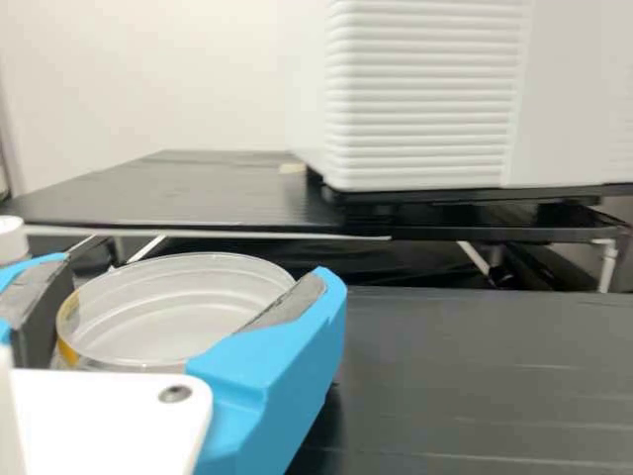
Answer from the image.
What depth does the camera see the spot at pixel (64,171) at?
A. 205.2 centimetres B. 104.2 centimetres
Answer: B
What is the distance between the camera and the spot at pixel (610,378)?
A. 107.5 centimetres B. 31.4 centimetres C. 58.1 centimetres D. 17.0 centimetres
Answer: D
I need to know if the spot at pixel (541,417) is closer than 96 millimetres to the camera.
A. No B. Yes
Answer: A
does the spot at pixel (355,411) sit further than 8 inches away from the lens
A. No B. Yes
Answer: A
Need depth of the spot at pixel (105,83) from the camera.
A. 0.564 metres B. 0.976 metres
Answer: B
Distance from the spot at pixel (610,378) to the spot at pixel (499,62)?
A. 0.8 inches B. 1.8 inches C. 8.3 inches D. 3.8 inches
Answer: C
